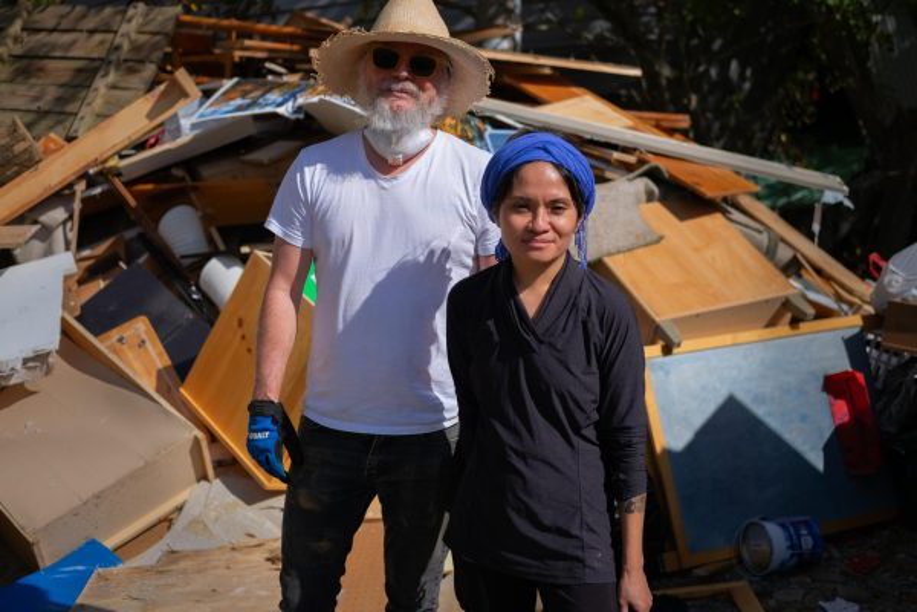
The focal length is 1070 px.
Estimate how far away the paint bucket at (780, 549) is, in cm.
413.3
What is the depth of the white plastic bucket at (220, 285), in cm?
579.7
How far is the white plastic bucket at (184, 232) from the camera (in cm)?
605.9
